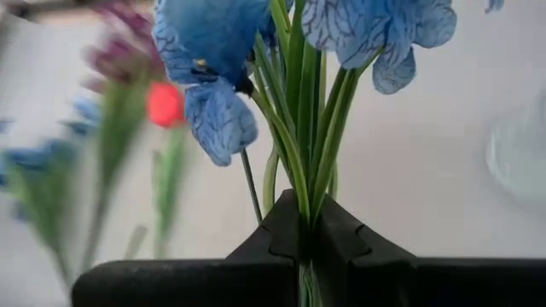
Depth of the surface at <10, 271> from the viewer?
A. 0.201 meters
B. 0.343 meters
B
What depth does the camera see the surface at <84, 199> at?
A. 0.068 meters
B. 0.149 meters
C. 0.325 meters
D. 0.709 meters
C
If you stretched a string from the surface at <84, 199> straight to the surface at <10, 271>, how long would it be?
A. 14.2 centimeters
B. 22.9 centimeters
A
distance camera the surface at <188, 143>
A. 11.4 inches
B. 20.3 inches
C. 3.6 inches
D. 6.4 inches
A
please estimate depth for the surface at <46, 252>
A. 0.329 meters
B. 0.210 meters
A
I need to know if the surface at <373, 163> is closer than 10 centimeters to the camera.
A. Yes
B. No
B
